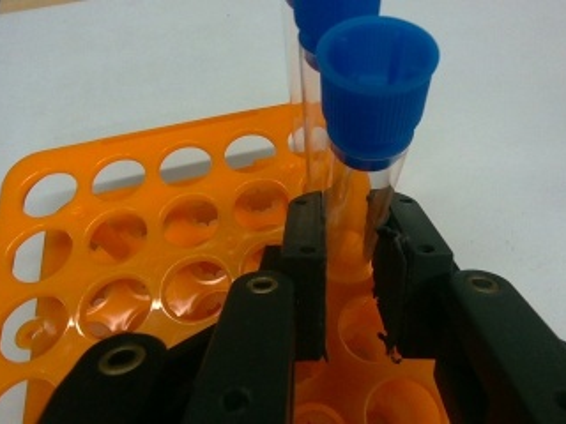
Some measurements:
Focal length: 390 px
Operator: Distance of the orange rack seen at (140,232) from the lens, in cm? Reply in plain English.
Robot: The scene depth at the orange rack seen at (140,232) is 13.0 centimeters.
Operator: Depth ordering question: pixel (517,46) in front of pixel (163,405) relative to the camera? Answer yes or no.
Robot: no
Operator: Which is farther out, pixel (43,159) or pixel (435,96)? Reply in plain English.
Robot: Looking at pixel (43,159) and pixel (435,96), the one further back is pixel (435,96).
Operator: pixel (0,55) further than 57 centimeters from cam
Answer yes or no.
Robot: no
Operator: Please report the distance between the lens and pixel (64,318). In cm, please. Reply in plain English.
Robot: Pixel (64,318) sits 11.3 centimeters from the camera.
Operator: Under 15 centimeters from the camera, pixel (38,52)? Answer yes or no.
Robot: no
